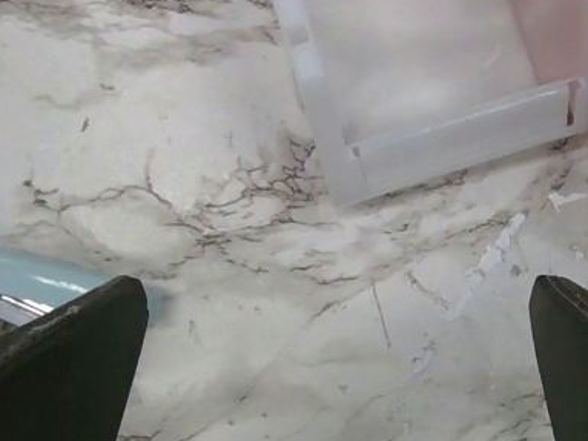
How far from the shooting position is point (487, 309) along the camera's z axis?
29.4 centimetres

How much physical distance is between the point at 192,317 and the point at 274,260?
0.142 feet

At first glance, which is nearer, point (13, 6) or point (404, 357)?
point (404, 357)

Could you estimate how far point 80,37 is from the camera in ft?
1.03

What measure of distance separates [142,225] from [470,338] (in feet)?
0.51

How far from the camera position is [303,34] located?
0.747ft

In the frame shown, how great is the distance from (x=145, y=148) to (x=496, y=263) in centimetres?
16.7

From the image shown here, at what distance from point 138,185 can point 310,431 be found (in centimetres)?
13.3

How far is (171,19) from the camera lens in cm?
31.1

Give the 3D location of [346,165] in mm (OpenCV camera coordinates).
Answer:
(21, -21, 257)

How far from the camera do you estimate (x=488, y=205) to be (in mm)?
297

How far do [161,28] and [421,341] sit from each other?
0.18m

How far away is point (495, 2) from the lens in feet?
0.99

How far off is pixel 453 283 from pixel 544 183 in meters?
0.06

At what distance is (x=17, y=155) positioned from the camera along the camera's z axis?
1.019ft

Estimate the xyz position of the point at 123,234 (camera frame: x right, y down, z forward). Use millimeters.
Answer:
(-74, 6, 306)

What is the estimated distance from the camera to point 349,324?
11.70 inches

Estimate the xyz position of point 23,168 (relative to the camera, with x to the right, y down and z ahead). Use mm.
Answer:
(-118, -23, 310)

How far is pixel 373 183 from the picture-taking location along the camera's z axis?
268 mm
